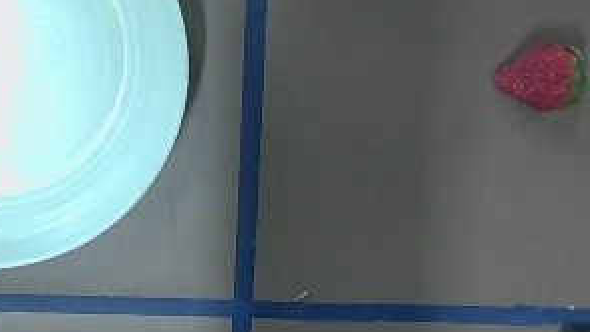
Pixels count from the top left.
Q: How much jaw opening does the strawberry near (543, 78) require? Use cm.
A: 3.9 centimetres
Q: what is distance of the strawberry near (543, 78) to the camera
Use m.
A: 0.411 metres
